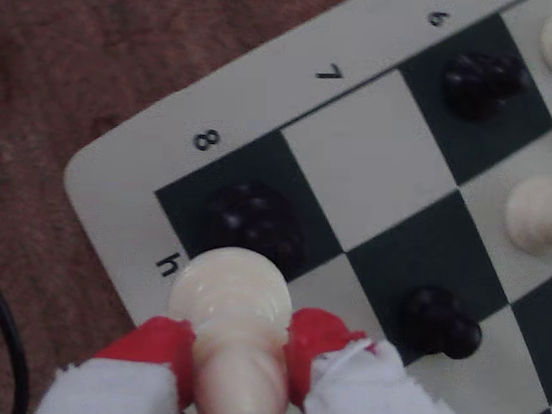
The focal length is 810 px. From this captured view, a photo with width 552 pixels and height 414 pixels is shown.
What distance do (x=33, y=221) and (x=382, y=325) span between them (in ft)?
0.321

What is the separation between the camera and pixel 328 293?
21.4 centimetres

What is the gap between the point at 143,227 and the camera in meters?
0.208

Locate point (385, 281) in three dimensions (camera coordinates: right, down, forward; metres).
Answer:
(0.030, 0.020, 0.216)

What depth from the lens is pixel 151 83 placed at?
0.208 metres

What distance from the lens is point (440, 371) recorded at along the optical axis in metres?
0.219

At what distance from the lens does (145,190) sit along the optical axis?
20.8 cm

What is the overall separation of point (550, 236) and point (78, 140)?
12.9cm

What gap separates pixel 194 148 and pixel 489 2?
0.093 meters

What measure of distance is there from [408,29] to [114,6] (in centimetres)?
8.0

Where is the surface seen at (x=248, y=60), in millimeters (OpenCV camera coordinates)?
(-7, -38, 209)

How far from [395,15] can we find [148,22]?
0.067 metres

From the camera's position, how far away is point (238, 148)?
0.688 feet

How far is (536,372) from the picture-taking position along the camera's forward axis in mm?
223

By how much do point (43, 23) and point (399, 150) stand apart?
0.333 ft

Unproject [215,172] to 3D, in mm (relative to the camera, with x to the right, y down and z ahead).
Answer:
(-16, -9, 209)

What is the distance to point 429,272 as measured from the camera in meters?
0.217

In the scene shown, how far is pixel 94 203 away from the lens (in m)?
0.206
